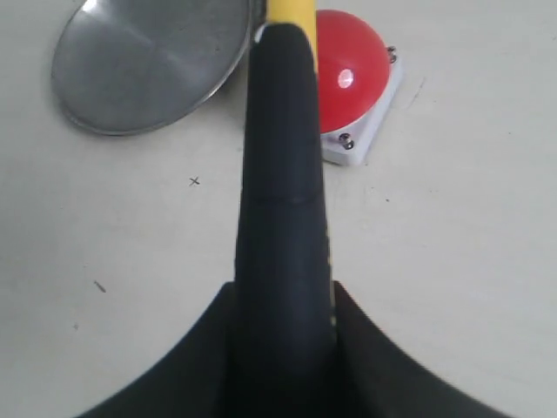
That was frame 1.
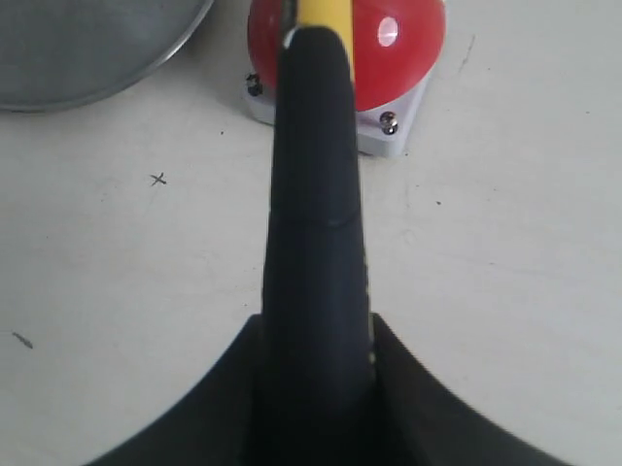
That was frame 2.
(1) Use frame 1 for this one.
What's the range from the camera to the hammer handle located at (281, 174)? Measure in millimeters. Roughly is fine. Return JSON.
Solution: {"value_mm": 82}
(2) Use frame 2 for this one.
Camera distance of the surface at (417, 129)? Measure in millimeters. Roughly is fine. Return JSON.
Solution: {"value_mm": 246}
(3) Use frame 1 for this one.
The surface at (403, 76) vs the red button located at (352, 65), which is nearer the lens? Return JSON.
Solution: {"value": "red button located at (352, 65)"}
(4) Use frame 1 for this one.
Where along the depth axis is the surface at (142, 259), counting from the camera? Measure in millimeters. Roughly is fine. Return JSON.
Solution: {"value_mm": 321}
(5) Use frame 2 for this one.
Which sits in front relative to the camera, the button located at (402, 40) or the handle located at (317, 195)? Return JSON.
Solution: {"value": "handle"}
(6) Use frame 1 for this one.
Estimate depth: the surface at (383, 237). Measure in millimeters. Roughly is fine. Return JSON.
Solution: {"value_mm": 275}
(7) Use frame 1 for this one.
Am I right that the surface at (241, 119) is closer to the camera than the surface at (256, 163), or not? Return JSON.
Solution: {"value": false}
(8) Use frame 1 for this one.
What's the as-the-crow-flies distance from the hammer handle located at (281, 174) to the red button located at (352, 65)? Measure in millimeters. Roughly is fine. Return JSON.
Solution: {"value_mm": 195}
